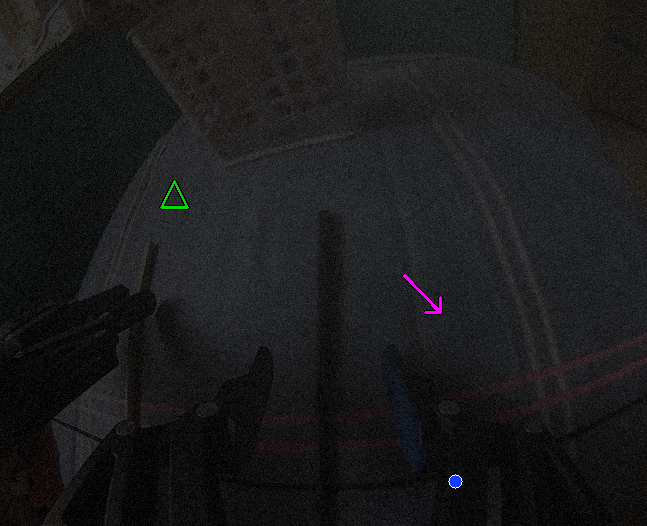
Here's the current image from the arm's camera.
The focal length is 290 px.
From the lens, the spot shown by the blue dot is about 4.3 centimetres away.
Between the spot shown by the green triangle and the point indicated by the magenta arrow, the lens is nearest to the point indicated by the magenta arrow.
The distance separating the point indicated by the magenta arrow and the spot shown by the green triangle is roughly 25.5 centimetres.
